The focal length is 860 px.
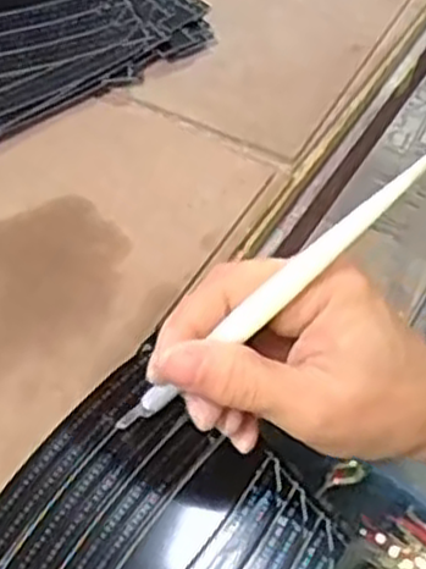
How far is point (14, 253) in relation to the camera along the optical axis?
1.224 ft

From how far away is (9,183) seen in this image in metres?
0.398

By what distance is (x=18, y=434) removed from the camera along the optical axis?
1.046 ft

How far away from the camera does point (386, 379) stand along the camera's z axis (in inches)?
11.66

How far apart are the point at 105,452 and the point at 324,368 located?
0.282ft

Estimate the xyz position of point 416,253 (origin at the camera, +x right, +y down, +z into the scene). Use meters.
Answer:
(0.241, -0.037, 1.032)

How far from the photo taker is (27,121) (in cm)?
42.3

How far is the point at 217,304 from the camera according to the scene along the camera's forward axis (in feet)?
0.985

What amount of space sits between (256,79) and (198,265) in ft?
0.425

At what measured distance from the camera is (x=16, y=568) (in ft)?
0.928

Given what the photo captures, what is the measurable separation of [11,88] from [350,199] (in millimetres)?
670

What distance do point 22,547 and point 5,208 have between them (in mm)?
163

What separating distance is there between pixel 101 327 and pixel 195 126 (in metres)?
0.128

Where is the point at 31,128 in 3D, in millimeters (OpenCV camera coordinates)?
(-90, -77, 422)

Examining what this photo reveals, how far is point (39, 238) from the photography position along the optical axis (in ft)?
1.240

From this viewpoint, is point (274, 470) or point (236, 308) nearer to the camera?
point (236, 308)

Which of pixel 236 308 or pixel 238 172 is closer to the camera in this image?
pixel 236 308

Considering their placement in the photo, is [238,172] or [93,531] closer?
[93,531]

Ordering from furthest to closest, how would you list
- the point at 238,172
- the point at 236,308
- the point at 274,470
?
the point at 238,172 → the point at 274,470 → the point at 236,308

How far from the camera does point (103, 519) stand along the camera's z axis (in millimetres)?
308

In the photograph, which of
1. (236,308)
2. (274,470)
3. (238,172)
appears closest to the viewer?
(236,308)

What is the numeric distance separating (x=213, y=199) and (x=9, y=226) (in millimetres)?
93

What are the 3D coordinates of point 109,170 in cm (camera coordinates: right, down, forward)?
(-4.9, -5.4, 40.8)
